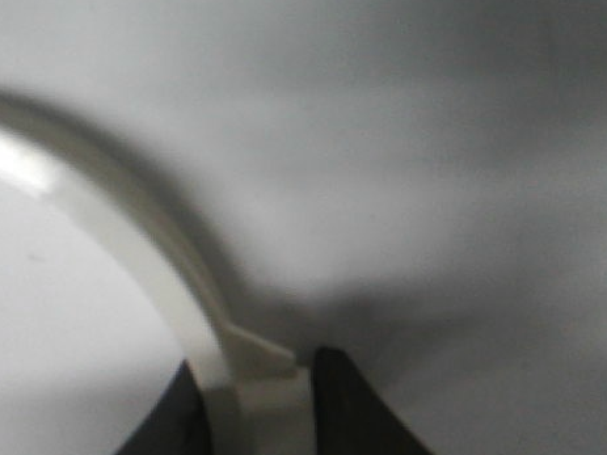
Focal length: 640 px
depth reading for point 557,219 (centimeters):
12.8
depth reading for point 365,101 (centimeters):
12.0
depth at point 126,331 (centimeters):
12.5
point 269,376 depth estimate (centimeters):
11.4
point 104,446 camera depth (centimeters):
12.9
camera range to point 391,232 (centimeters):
12.5
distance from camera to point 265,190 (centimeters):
12.2
